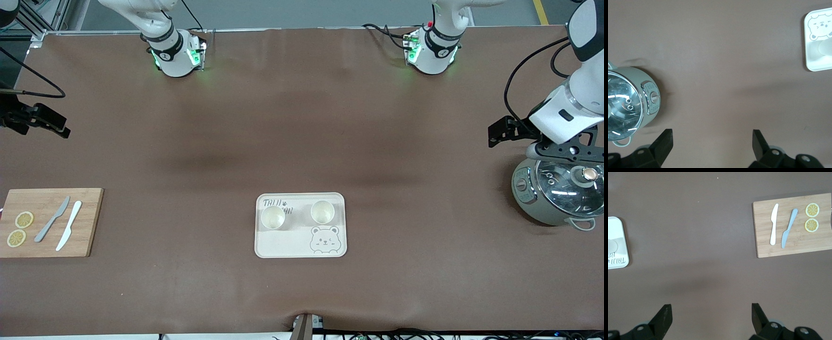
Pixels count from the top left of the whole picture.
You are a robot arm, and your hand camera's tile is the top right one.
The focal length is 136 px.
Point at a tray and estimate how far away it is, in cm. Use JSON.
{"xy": [817, 64], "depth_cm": 52.6}
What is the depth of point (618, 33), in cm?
52.8
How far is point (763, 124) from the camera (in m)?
0.578
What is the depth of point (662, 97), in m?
0.569
